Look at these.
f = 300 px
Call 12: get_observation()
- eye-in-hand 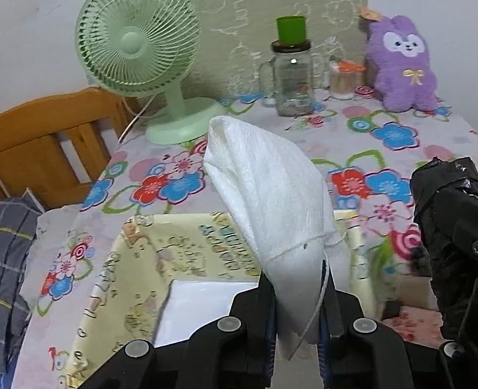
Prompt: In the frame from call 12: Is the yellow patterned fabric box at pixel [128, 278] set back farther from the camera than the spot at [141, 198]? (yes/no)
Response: No.

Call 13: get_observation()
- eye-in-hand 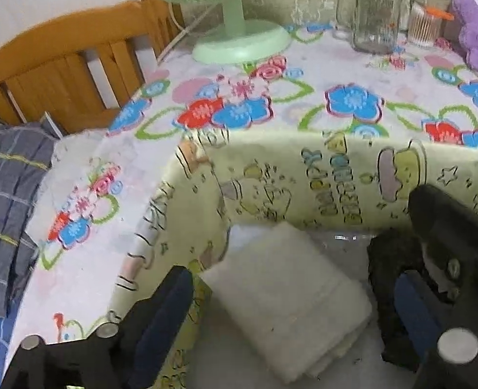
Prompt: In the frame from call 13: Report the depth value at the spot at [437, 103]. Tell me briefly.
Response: 312 mm.

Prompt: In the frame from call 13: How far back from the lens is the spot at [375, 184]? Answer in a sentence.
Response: Its depth is about 166 mm.

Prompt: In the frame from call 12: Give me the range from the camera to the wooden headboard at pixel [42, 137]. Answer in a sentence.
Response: The camera is 735 mm from the wooden headboard at pixel [42, 137].

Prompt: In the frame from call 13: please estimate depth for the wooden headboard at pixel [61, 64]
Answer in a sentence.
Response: It's about 649 mm away.

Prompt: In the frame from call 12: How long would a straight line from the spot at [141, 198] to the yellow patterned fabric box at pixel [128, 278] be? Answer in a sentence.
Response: The distance is about 222 mm.

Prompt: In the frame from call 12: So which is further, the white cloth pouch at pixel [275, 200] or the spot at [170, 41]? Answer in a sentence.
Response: The spot at [170, 41] is the more distant one.

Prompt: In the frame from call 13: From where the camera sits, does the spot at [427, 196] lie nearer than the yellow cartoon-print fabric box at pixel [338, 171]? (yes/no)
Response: Yes.

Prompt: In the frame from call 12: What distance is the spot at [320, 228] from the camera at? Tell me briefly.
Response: Depth: 105 mm.

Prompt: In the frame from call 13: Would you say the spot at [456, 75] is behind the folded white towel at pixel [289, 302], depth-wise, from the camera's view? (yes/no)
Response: Yes.

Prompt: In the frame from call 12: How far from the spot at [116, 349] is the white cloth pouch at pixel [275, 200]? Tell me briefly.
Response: About 190 mm, straight-line.

